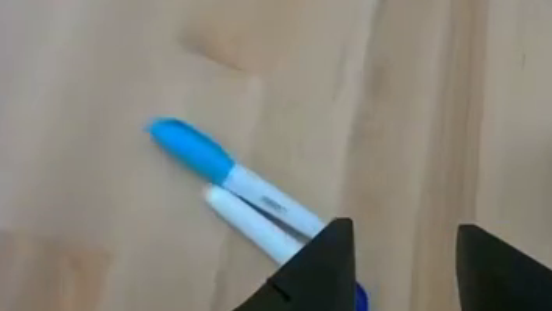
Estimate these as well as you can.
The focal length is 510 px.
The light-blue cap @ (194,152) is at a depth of 22.5 centimetres.
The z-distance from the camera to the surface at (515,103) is 27.6 centimetres.
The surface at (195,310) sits 22.1 centimetres from the camera.
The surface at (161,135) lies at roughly 22.6 centimetres from the camera.
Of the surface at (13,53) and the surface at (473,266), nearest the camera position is the surface at (473,266).
